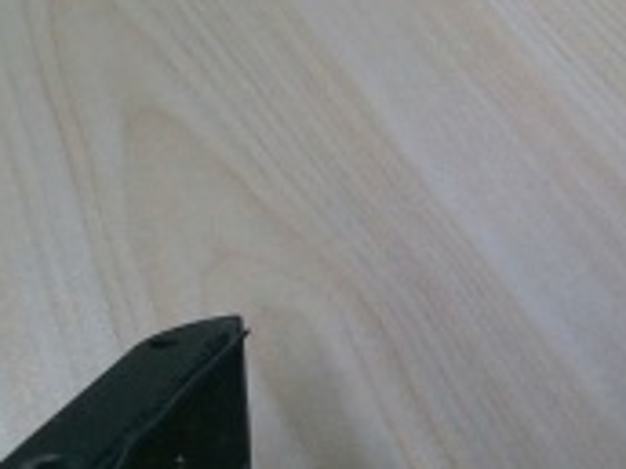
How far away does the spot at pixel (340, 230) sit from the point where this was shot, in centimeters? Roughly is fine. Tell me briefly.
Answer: The spot at pixel (340, 230) appears at a camera distance of 14 cm.
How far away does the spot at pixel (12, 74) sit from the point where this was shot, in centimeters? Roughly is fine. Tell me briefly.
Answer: The spot at pixel (12, 74) appears at a camera distance of 17 cm.
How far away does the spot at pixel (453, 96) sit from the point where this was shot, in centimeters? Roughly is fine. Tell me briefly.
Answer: The spot at pixel (453, 96) appears at a camera distance of 15 cm.
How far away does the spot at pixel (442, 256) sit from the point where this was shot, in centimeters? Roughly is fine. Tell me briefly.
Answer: The spot at pixel (442, 256) appears at a camera distance of 13 cm.
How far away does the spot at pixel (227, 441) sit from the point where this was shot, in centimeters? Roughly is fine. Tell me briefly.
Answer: The spot at pixel (227, 441) appears at a camera distance of 9 cm.
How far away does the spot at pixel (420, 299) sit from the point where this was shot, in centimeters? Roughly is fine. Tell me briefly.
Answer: The spot at pixel (420, 299) appears at a camera distance of 13 cm.
